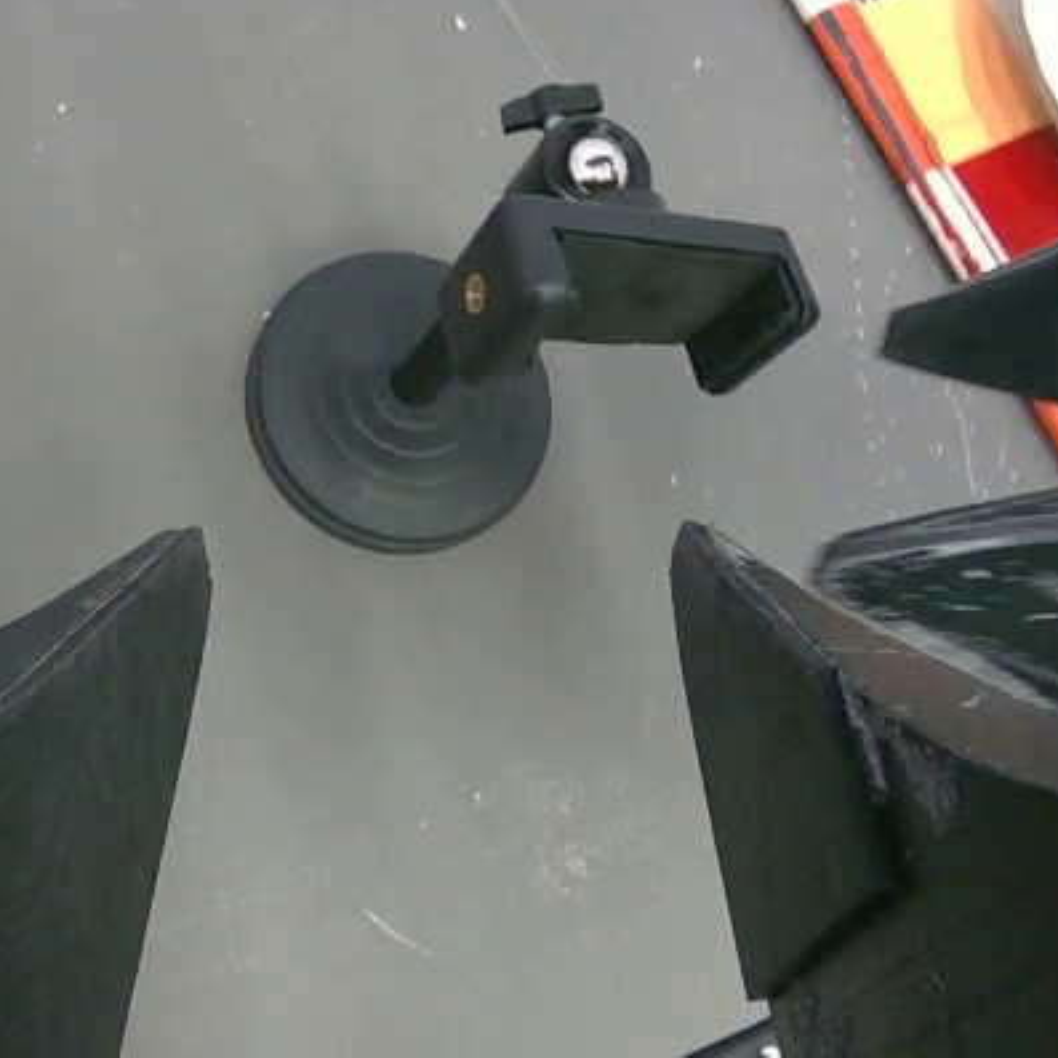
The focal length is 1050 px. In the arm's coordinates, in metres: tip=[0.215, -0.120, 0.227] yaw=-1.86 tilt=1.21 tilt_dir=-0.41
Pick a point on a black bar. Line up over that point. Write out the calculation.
Black bar: at (425, 377)
Spot straight below the gripper: (257, 675)
Error right in the image ≈ 0.047 m
Error up in the image ≈ 0.095 m
Image right, in the arm's axes = (cos(yaw), sin(yaw)) = (cos(-1.86), sin(-1.86)) = (-0.285, -0.958)
Image up, in the arm's axes = (-sin(yaw), cos(yaw)) = (0.958, -0.285)
Move = error right * image right + error up * image up = 0.047 * (-0.285, -0.958) + 0.095 * (0.958, -0.285) = (0.078, -0.072) m
New position = tip + move = (0.215, -0.120) + (0.078, -0.072) = (0.293, -0.192) m
Length of the move = sqrt(0.078^2 + (-0.072)^2) = 0.106 m
Lined up before the move (within 0.02 m)? 0.106 >= 0.02, so no
